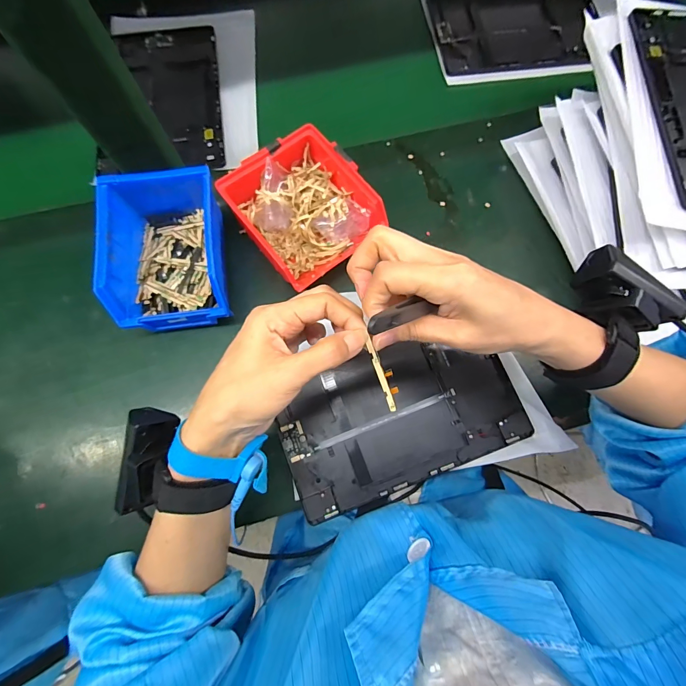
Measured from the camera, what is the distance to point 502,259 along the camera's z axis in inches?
15.76

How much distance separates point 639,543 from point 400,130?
48.0cm

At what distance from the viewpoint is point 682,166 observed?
31.4 centimetres

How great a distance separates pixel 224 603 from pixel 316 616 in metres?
0.082

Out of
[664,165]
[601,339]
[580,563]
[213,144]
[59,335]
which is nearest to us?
[580,563]

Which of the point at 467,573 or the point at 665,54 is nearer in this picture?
the point at 467,573

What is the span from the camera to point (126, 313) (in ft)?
1.086

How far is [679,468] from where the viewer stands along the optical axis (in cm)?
23.8

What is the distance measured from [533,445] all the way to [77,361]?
1.568 feet

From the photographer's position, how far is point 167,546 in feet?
0.737

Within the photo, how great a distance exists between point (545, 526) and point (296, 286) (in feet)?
0.918

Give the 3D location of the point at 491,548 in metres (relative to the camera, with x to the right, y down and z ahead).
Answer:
(0.106, 0.147, 0.243)

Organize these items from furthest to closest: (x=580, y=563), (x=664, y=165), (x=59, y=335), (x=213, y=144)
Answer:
(x=213, y=144), (x=59, y=335), (x=664, y=165), (x=580, y=563)

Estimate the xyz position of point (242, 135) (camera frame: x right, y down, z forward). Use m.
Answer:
(-0.128, -0.263, 0.432)

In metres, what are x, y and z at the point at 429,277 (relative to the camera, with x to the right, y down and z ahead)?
(0.050, -0.038, 0.196)

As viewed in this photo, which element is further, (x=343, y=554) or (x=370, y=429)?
(x=370, y=429)

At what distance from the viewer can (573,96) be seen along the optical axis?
379 millimetres

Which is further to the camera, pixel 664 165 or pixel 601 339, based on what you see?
pixel 664 165

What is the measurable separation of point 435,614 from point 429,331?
178 millimetres

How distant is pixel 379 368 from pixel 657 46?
1.476 feet

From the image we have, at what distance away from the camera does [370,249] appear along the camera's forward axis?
0.217 meters

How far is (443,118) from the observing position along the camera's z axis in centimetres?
44.5

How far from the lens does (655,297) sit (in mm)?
232
